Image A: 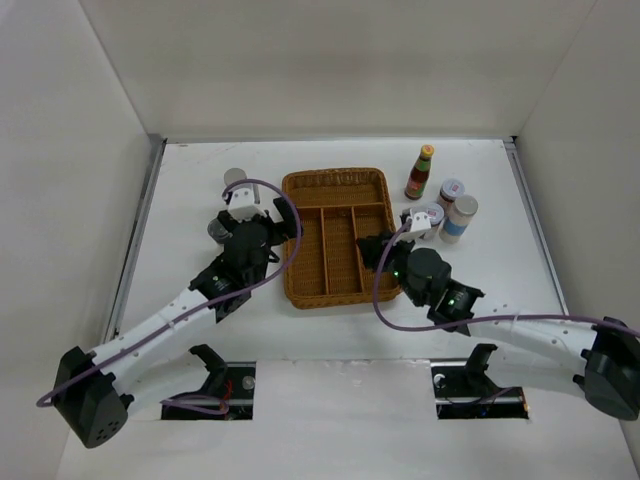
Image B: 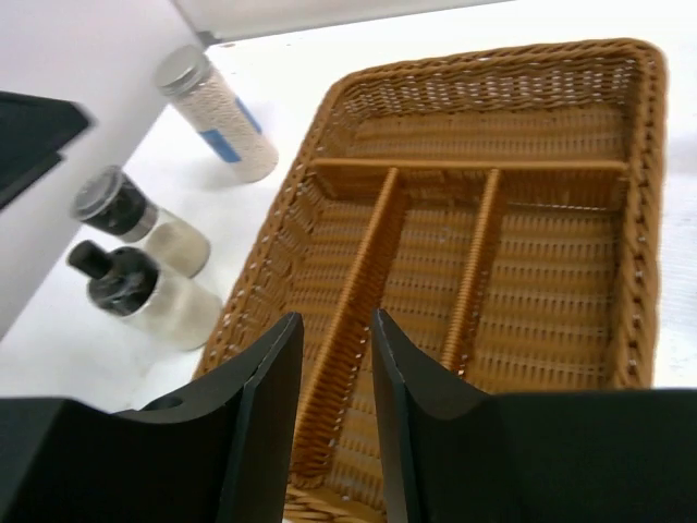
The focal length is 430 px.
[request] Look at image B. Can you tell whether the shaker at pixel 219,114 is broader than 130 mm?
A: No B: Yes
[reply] A
